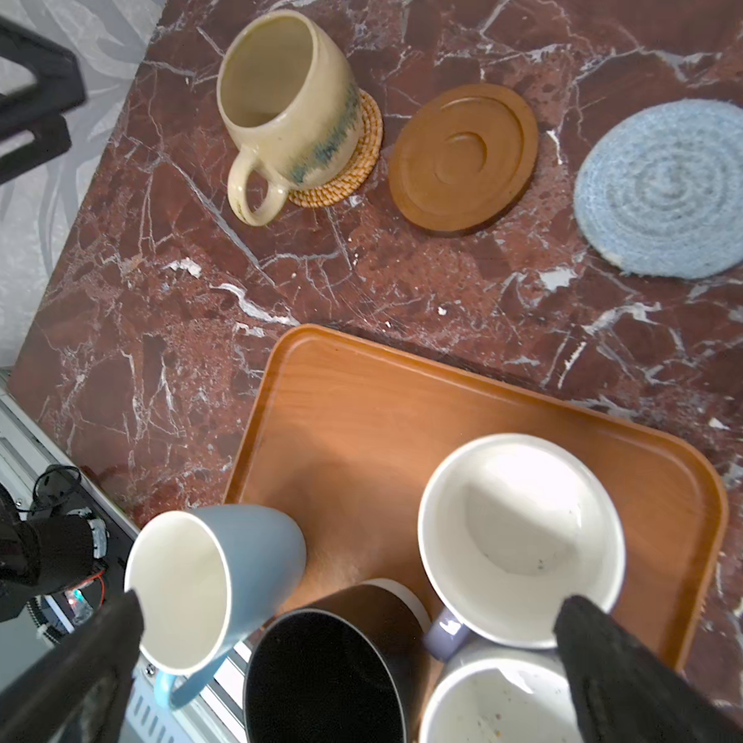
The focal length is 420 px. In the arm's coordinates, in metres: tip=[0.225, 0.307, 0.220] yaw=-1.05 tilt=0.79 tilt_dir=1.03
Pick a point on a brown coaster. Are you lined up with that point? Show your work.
Brown coaster: pixel (464, 158)
Spot straight below the gripper: (475, 516)
Gap right in the image ≈ 0.008 m, after correcting for the viewing angle (in raw pixels, the point is left of the landing spot)
Gap up in the image ≈ 0.242 m
Image right, in the arm's axes = (cos(yaw), sin(yaw)) = (cos(-1.05), sin(-1.05)) = (0.498, -0.867)
Image up, in the arm's axes = (-sin(yaw), cos(yaw)) = (0.867, 0.498)
Move = gap right × image right + gap up × image up = 0.008 × (0.498, -0.867) + 0.242 × (0.867, 0.498) = (0.214, 0.114) m
Target = tip + move = (0.225, 0.307) + (0.214, 0.114) = (0.439, 0.421) m
Length of the move = √(0.214² + 0.114²) = 0.242 m
Lined up (within 0.02 m)? 0.242 ≥ 0.02, so no
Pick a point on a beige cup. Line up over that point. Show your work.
Beige cup: pixel (311, 96)
Spot straight below the gripper: (475, 516)
Gap right in the image ≈ -0.076 m
Gap up in the image ≈ 0.257 m
Image right, in the arm's axes = (cos(yaw), sin(yaw)) = (cos(-1.05), sin(-1.05)) = (0.498, -0.867)
Image up, in the arm's axes = (-sin(yaw), cos(yaw)) = (0.867, 0.498)
Move = gap right × image right + gap up × image up = -0.076 × (0.498, -0.867) + 0.257 × (0.867, 0.498) = (0.185, 0.194) m
Target = tip + move = (0.225, 0.307) + (0.185, 0.194) = (0.410, 0.501) m
Length of the move = √(0.185² + 0.194²) = 0.268 m
Lined up before the move (within 0.02 m)? 0.268 ≥ 0.02, so no
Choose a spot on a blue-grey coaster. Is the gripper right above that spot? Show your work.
Blue-grey coaster: pixel (682, 189)
Spot straight below the gripper: (475, 516)
Gap right in the image ≈ 0.133 m
Gap up in the image ≈ 0.182 m
Image right, in the arm's axes = (cos(yaw), sin(yaw)) = (cos(-1.05), sin(-1.05)) = (0.498, -0.867)
Image up, in the arm's axes = (-sin(yaw), cos(yaw)) = (0.867, 0.498)
Move = gap right × image right + gap up × image up = 0.133 × (0.498, -0.867) + 0.182 × (0.867, 0.498) = (0.224, -0.025) m
Target = tip + move = (0.225, 0.307) + (0.224, -0.025) = (0.449, 0.282) m
Length of the move = √(0.224² + (-0.025)²) = 0.225 m
Lined up (within 0.02 m)? 0.225 ≥ 0.02, so no
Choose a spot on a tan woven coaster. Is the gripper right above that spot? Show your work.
Tan woven coaster: pixel (327, 194)
Spot straight below the gripper: (475, 516)
Gap right in the image ≈ -0.108 m
Gap up in the image ≈ 0.246 m
Image right, in the arm's axes = (cos(yaw), sin(yaw)) = (cos(-1.05), sin(-1.05)) = (0.498, -0.867)
Image up, in the arm's axes = (-sin(yaw), cos(yaw)) = (0.867, 0.498)
Move = gap right × image right + gap up × image up = -0.108 × (0.498, -0.867) + 0.246 × (0.867, 0.498) = (0.159, 0.216) m
Target = tip + move = (0.225, 0.307) + (0.159, 0.216) = (0.384, 0.523) m
Length of the move = √(0.159² + 0.216²) = 0.268 m
Lined up (within 0.02 m)? 0.268 ≥ 0.02, so no
